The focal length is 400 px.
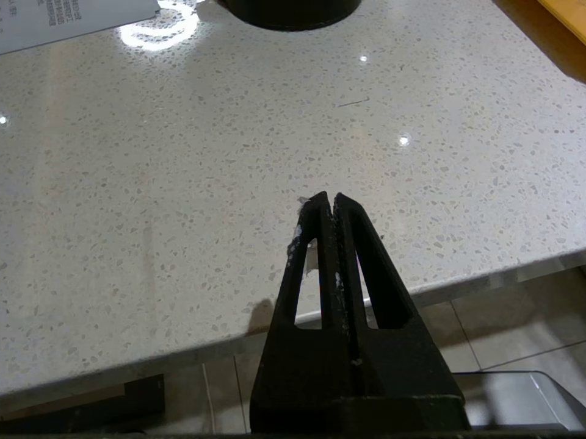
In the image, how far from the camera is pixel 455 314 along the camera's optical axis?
1.07 m

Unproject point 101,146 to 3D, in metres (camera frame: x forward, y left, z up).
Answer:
(0.275, 0.134, 0.051)

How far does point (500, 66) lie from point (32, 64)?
14.93 inches

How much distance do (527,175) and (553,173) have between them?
0.02m

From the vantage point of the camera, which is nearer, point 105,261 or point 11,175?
point 105,261

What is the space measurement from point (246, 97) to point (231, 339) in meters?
0.18

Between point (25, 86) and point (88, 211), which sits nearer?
point (88, 211)

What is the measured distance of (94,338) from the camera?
0.21 m

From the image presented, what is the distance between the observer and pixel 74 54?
32.5cm

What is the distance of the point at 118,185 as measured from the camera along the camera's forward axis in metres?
0.26

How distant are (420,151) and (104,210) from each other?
210 millimetres

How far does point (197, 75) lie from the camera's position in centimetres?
31.0

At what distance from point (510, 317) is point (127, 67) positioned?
1104 mm

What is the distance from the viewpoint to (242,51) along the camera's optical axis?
1.069ft

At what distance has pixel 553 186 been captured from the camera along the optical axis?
0.25 meters

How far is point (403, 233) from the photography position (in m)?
0.24

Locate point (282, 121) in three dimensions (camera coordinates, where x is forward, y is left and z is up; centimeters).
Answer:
(28.4, 0.7, 7.0)

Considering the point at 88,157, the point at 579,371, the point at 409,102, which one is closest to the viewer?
the point at 88,157

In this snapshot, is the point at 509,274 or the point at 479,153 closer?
the point at 509,274

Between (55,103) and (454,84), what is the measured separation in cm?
30.4

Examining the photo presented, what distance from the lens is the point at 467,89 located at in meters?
0.30

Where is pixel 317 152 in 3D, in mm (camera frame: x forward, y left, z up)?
(269, -16, 46)

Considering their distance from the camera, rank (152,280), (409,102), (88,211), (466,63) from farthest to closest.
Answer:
(466,63) → (409,102) → (88,211) → (152,280)
